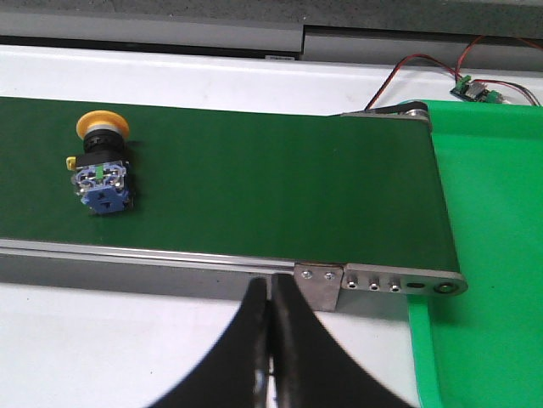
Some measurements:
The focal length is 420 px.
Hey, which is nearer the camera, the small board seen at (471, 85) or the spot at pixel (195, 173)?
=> The spot at pixel (195, 173)
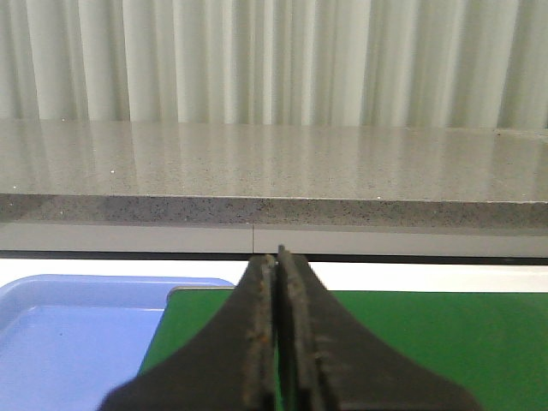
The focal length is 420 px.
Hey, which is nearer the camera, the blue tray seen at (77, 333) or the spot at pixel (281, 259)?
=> The spot at pixel (281, 259)
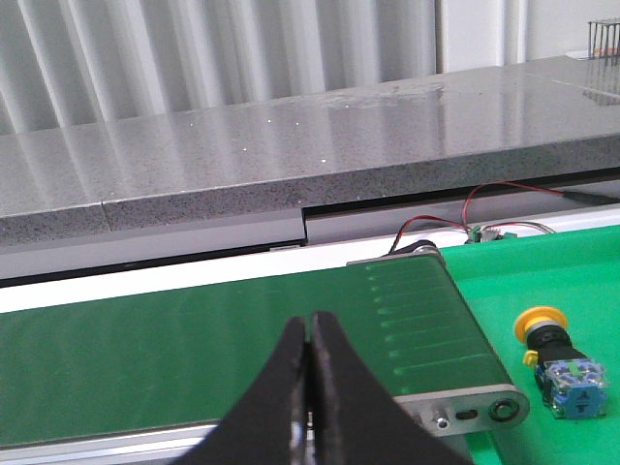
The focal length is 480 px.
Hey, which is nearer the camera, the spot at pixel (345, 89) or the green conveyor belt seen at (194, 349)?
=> The green conveyor belt seen at (194, 349)
